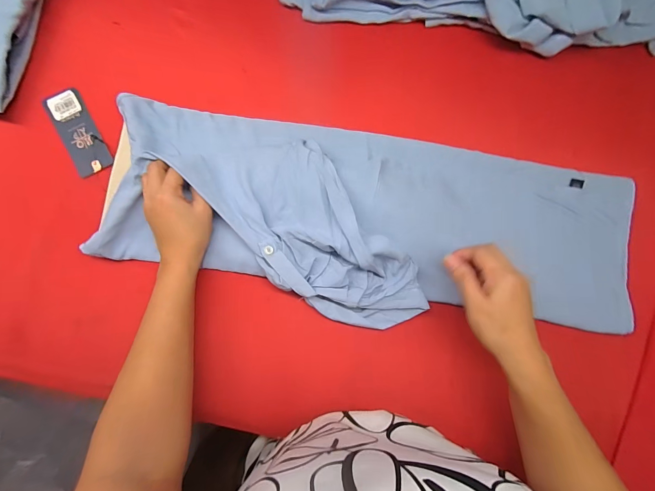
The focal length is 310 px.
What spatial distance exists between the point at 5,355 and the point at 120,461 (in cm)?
25.0

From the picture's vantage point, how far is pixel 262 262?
365 mm

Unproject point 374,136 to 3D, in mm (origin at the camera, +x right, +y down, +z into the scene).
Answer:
(63, -147, 415)

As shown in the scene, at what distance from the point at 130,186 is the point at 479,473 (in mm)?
444

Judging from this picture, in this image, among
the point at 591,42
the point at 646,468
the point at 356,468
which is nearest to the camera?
the point at 356,468

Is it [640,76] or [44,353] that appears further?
[640,76]

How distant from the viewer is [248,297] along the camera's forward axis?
39.2cm

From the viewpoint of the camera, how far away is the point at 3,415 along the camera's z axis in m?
0.387

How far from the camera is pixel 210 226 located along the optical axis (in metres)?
0.368

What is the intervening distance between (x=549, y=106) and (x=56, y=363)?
2.658 ft

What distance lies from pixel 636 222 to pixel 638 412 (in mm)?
253

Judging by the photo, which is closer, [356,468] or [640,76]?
[356,468]

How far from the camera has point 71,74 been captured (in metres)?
0.413

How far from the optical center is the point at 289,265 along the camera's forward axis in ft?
1.186

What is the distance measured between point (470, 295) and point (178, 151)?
39.2cm

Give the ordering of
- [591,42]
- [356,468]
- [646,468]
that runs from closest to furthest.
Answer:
[356,468]
[646,468]
[591,42]

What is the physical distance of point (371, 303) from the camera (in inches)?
14.51

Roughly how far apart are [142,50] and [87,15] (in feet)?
0.256

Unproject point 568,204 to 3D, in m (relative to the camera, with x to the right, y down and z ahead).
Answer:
(0.324, -0.055, 0.414)

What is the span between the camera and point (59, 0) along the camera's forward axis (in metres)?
0.418

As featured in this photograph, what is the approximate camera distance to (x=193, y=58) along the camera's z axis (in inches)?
18.00

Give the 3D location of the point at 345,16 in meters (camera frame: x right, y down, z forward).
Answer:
(0.026, -0.328, 0.440)
